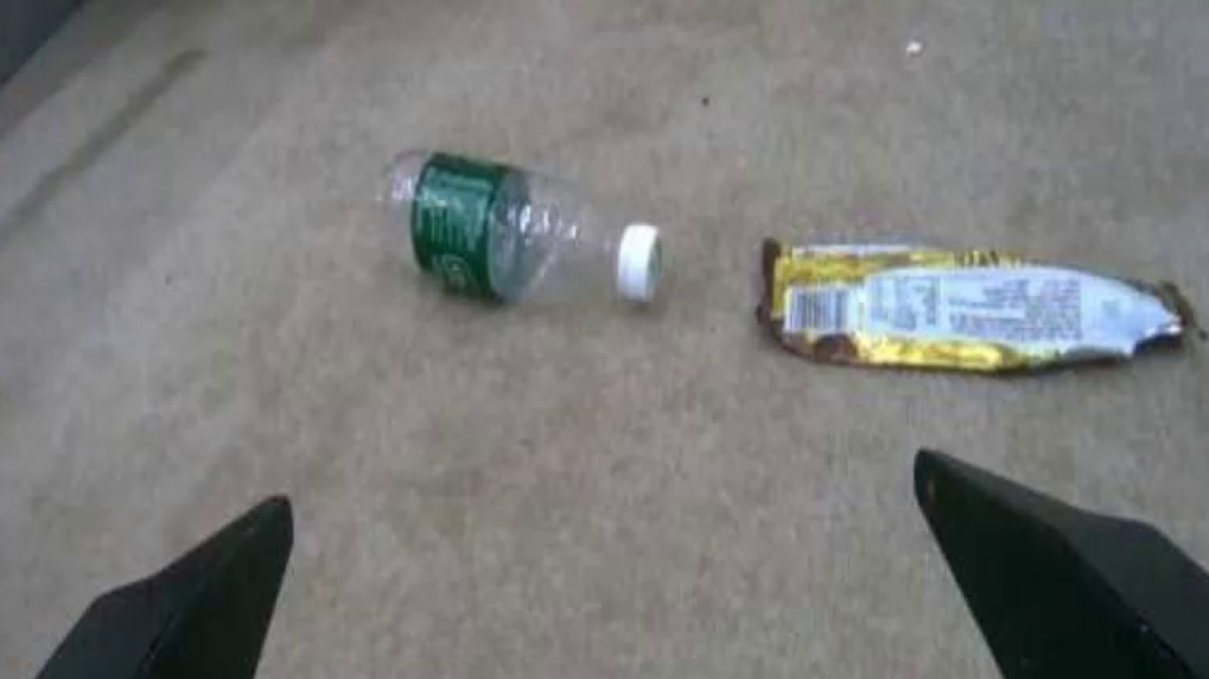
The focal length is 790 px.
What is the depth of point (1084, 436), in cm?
35.5
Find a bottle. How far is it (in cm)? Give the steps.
Position in the image: (516, 231)
Opposite edges: (407, 215), (661, 267)
Size in the image = √((661 − 407)² + (267 − 215)²) = 259 px
Physical size ≈ 14.9 cm
Depth = focal length × physical size ÷ size in the image = 790 × 14.9 ÷ 259 = 45.4 cm
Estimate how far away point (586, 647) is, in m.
0.337
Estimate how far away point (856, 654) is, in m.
0.314
